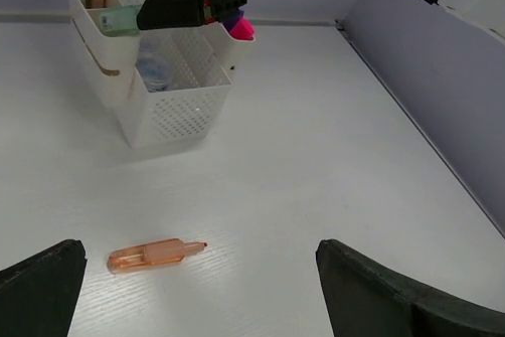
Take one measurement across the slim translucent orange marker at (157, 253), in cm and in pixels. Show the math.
True size ≈ 11.5 cm
Endpoints: (108, 263), (206, 245)
Apparent size = √((206 - 108)² + (263 - 245)²) = 100 px
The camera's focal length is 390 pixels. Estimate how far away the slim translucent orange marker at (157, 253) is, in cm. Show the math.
Distance = focal length · true size / apparent size = 390 · 11.5 / 100 = 44.9 cm
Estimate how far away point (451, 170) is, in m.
0.758
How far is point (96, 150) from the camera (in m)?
0.490
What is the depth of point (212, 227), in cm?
49.2
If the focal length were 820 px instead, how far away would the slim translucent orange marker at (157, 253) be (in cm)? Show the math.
Distance = focal length · true size / apparent size = 820 · 11.5 / 100 = 94.3 cm
